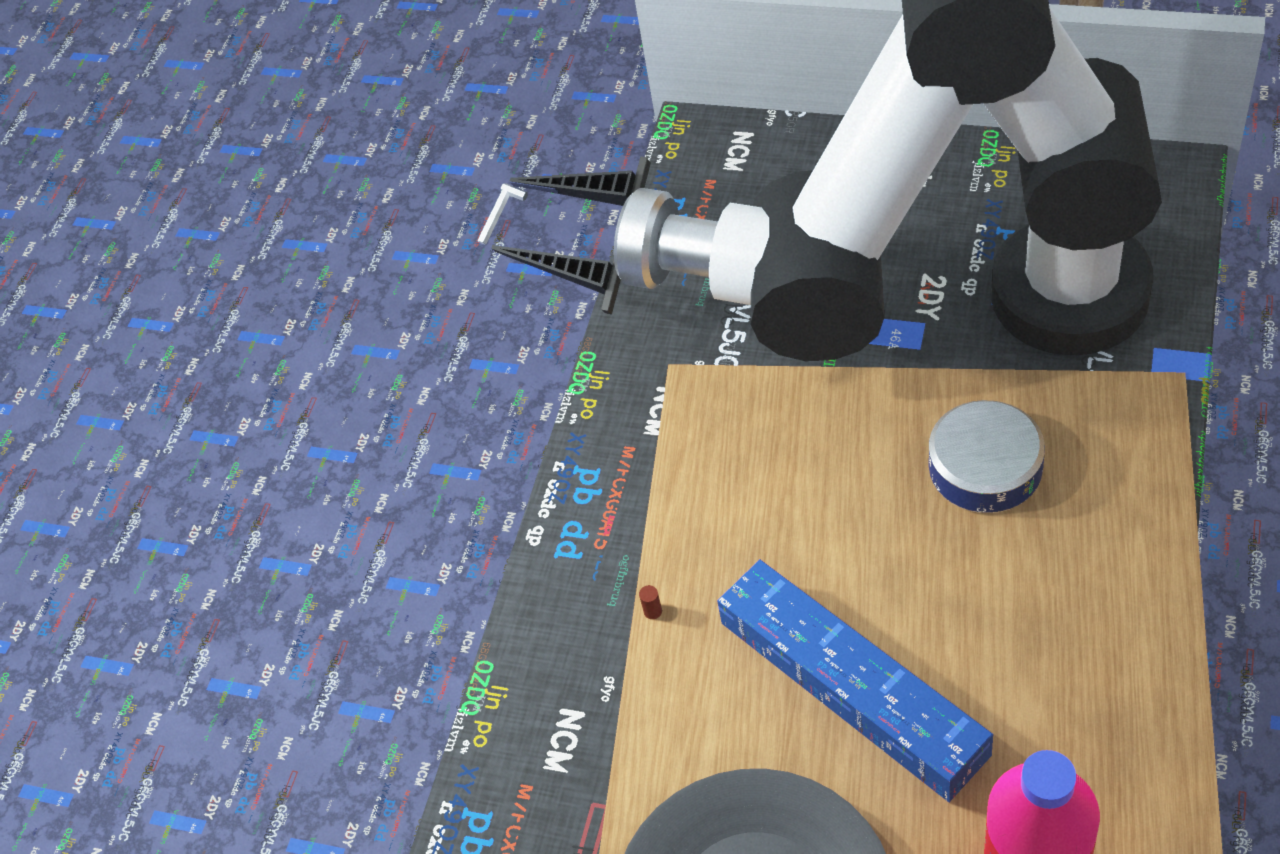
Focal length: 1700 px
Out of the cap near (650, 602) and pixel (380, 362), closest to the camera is the cap near (650, 602).
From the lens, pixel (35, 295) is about 7.9 ft away.
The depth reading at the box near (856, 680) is 3.8 ft.
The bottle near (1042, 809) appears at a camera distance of 3.2 ft.
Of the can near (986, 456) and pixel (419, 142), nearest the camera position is the can near (986, 456).
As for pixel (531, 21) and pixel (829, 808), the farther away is pixel (531, 21).
